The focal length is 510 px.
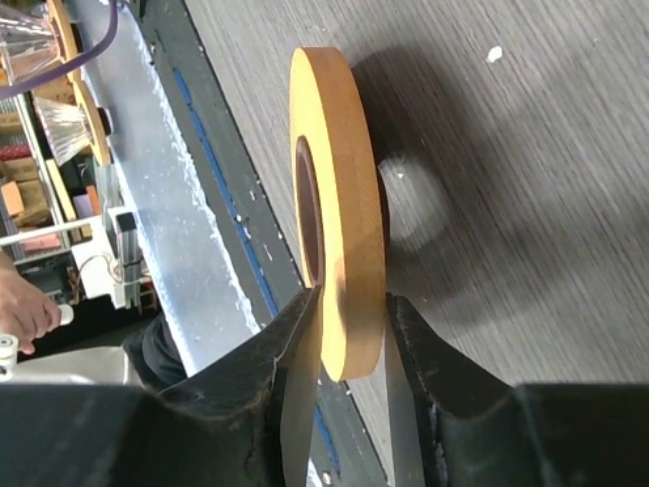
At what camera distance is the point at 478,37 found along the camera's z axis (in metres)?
0.141

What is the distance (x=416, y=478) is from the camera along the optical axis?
2.47 inches

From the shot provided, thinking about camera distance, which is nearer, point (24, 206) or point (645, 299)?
point (645, 299)

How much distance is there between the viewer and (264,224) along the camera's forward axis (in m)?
0.330

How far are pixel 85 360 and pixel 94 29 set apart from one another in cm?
73.1

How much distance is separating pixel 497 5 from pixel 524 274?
7.6 centimetres

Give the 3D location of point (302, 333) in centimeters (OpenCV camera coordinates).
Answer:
(-0.4, 1.9, 10.9)

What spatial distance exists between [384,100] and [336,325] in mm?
85

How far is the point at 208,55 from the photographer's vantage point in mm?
334

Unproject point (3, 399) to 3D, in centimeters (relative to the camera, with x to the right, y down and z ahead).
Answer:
(-2.1, 1.0, 3.5)

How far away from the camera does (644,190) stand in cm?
11.1

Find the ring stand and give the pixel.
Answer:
[336, 211]

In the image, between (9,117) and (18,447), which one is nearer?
(18,447)

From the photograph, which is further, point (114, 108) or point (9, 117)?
point (9, 117)

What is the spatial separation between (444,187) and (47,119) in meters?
0.728

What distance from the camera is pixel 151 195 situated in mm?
632

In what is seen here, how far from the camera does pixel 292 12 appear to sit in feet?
0.745

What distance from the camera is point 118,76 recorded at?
0.597 meters
